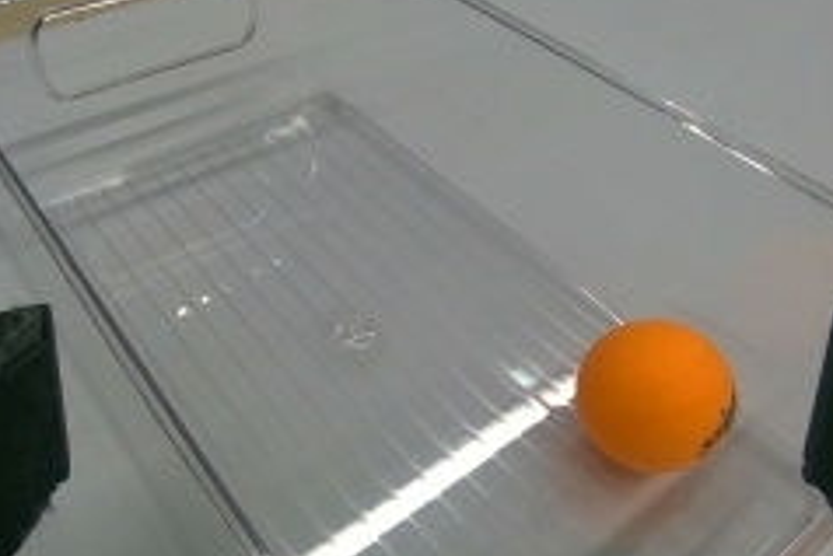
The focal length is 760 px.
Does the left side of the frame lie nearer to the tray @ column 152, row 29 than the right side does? Yes
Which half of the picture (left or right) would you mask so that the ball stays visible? Left
